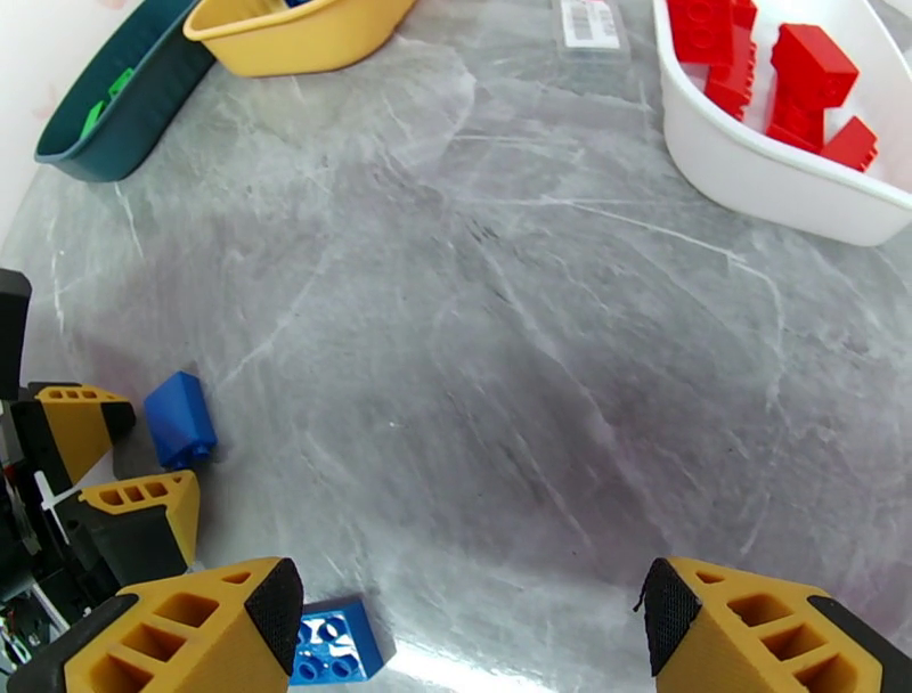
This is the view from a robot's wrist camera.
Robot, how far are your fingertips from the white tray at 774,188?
I'd put it at 17.8 cm.
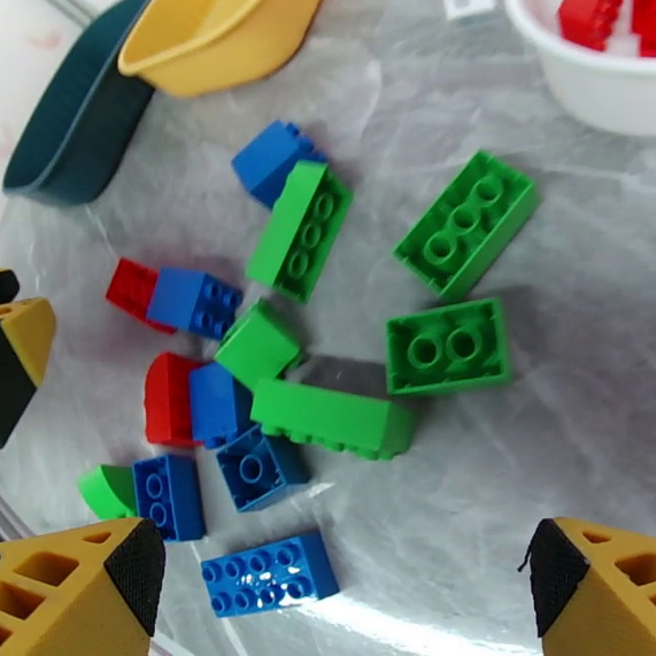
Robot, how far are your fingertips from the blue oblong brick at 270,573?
I'd put it at 13.0 cm.
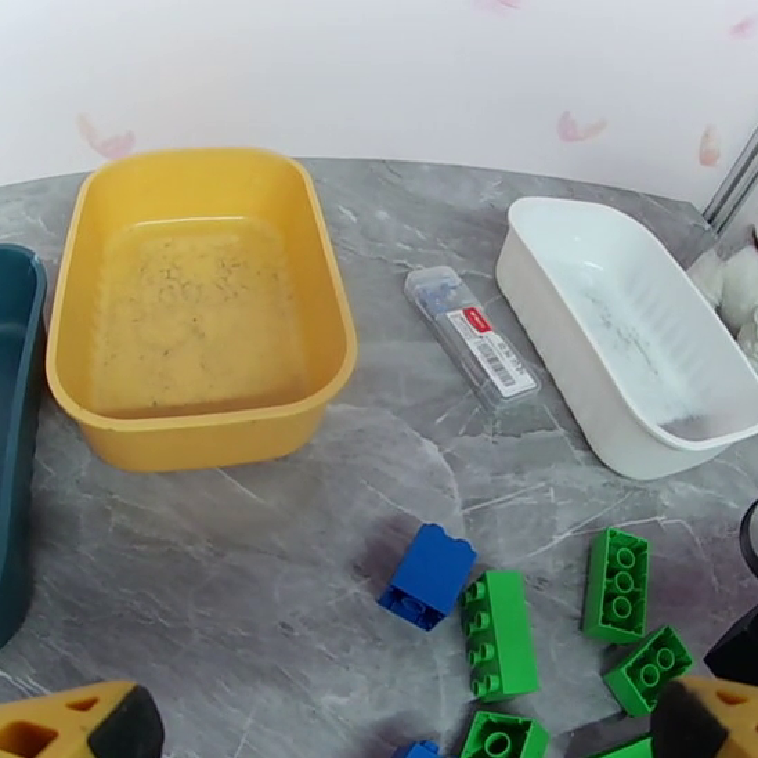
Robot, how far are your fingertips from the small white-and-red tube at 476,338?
I'd put it at 32.5 cm.
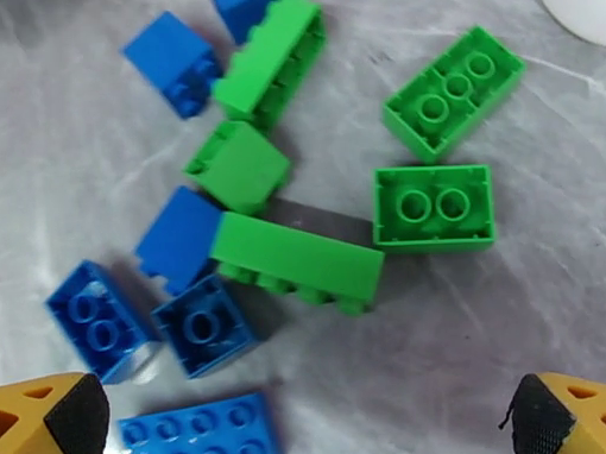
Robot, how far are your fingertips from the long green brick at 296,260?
I'd put it at 9.4 cm.
